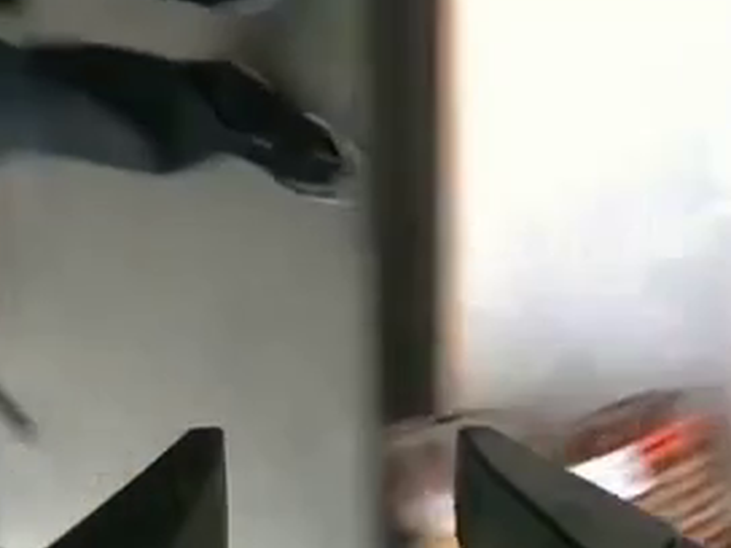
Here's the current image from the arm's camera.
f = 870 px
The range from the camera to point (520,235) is 199 mm.
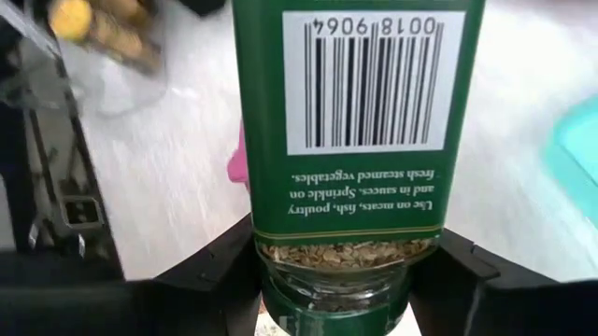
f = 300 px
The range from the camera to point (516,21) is 254 mm.
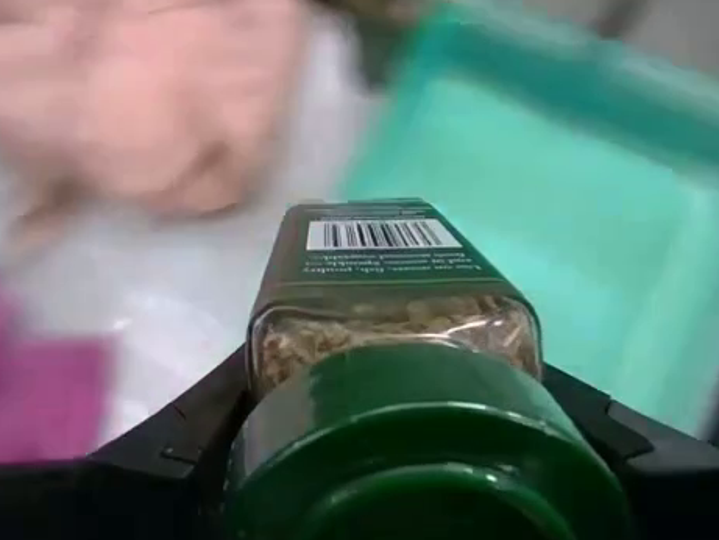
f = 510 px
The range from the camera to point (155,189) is 303 mm.
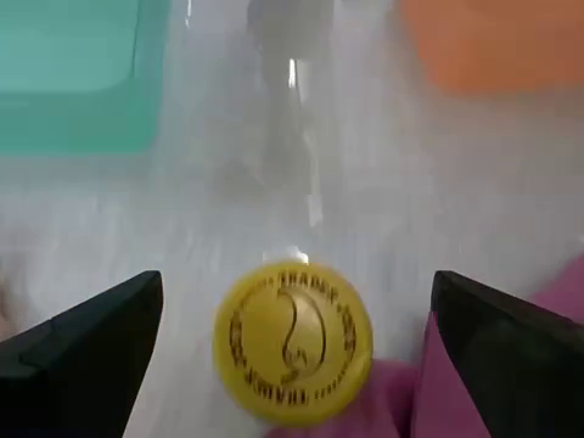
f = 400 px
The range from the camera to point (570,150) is 273 mm.
